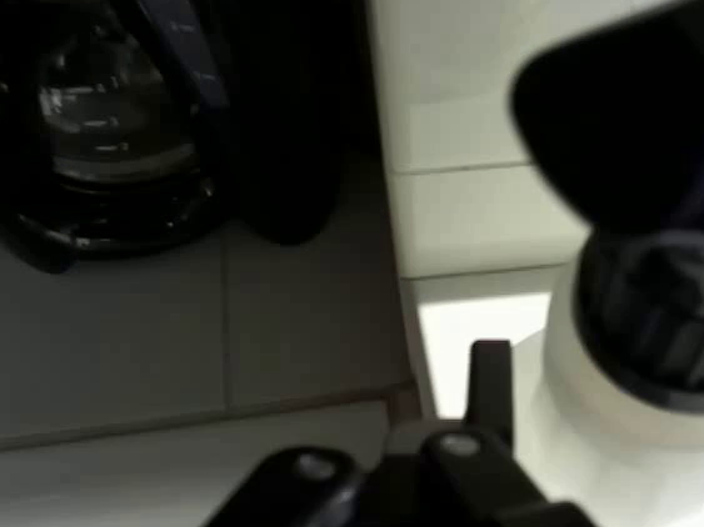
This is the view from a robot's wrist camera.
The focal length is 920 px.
> Hey, which is nearer the camera, the black coffee maker at pixel 105,104 or the surface at 583,433? Reply in plain English.
Out of the black coffee maker at pixel 105,104 and the surface at 583,433, closest to the camera is the surface at 583,433.
> The surface at 475,59 vs the surface at 83,272: is the first one farther from the camera? True or false?
false
> Quick one: depth of the surface at 208,425 (metres)? Reply in plain English.
The surface at 208,425 sits 0.424 m from the camera.
> The surface at 394,521 closer than the surface at 469,123? True or false?
true
> Depth reading at the surface at 517,231 (metres)? Reply in plain English.
Relative to the camera, the surface at 517,231 sits at a depth of 0.333 m.
> If you stretched a string from the surface at 394,521 straight to the black coffee maker at pixel 105,104, how long would it be (metres)? Reply in plain English.
In the real scene, the surface at 394,521 and the black coffee maker at pixel 105,104 are separated by 0.327 m, point to point.
